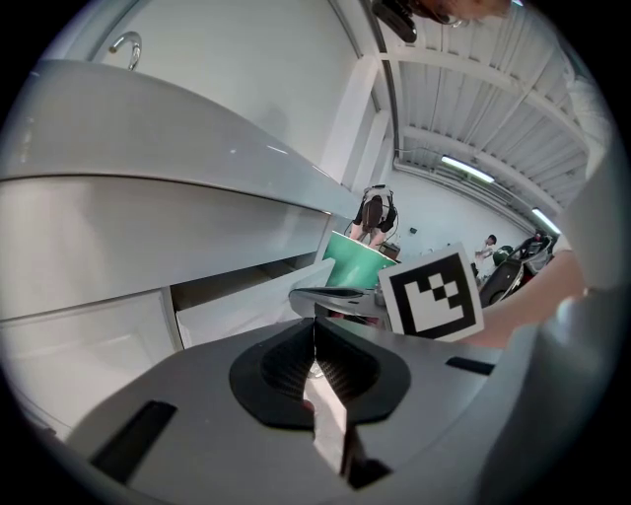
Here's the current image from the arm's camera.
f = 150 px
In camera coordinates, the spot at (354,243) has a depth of 49.4 cm.
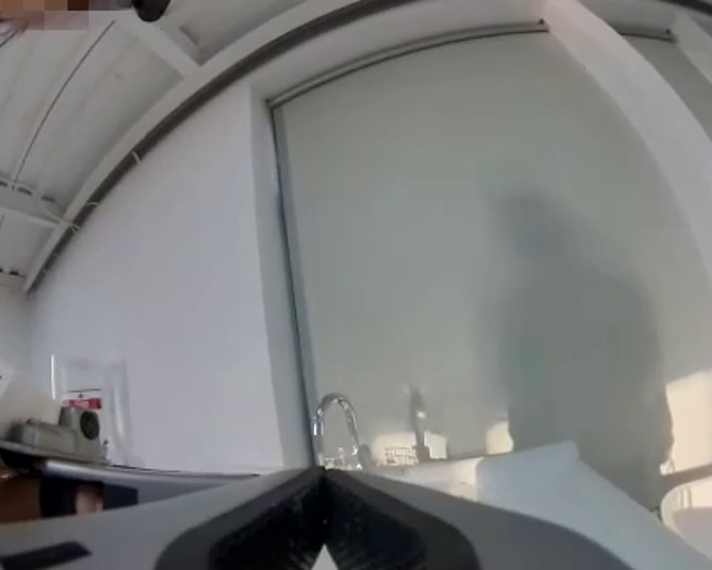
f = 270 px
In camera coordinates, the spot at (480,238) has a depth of 80.4 cm.
